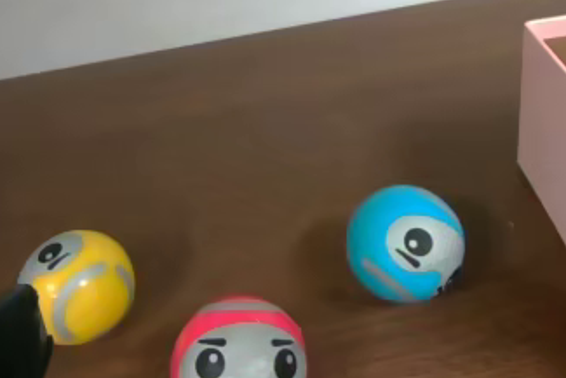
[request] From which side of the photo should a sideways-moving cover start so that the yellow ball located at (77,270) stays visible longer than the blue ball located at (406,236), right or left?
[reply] right
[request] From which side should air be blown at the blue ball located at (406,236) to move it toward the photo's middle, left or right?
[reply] right
